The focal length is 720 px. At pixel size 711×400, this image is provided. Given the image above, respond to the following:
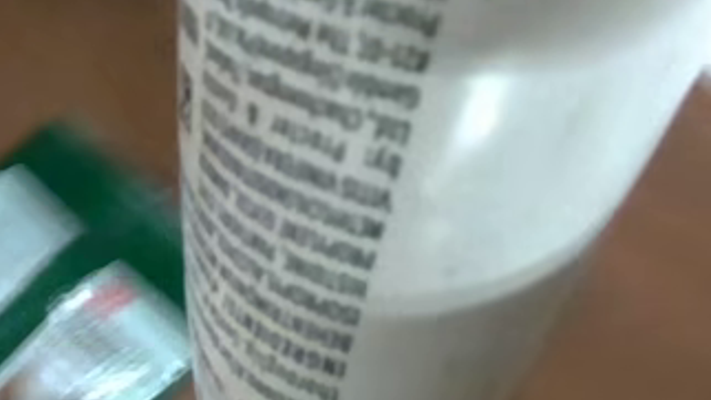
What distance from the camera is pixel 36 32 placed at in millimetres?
359

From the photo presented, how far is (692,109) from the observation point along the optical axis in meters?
0.451

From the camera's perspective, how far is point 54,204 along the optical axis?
0.344 m

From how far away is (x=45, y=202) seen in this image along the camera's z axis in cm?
34.3

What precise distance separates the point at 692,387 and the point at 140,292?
30.2cm

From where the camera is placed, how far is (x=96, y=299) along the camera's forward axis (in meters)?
0.337

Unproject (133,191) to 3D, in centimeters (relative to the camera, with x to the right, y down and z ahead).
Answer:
(-11.3, -0.5, 35.6)

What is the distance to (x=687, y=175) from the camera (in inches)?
17.35

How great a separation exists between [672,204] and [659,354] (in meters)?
0.087

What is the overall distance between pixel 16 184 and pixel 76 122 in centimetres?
4.3

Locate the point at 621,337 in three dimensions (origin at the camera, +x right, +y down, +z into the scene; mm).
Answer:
(144, 74, 409)

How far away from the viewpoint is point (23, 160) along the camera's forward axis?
34.5 centimetres

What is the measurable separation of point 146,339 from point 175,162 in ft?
0.297

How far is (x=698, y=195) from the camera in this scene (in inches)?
17.31

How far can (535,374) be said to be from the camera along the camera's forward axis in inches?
15.43

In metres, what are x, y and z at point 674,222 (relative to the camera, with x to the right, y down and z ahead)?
(0.183, 0.012, 0.432)
